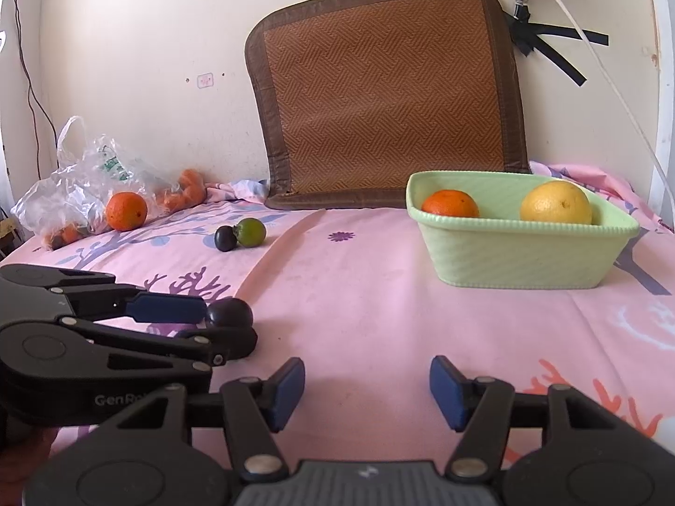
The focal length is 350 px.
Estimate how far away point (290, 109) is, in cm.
47.1
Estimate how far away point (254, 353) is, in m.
0.185
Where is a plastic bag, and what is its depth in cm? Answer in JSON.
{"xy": [105, 169], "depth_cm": 46.8}
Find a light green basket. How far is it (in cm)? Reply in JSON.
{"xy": [491, 251], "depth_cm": 20.5}
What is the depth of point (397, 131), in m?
0.454
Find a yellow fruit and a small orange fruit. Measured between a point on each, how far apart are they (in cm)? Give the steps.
Yellow fruit: pixel (554, 200), depth ≈ 23.4 cm
Small orange fruit: pixel (447, 202), depth ≈ 21.7 cm
Difference in the image plane ≈ 9.2 cm
Depth difference = 23.4 - 21.7 = 1.7 cm
Distance = sqrt(difference in the image plane^2 + depth difference^2) = sqrt(9.2^2 + 1.7^2) = 9.4 cm
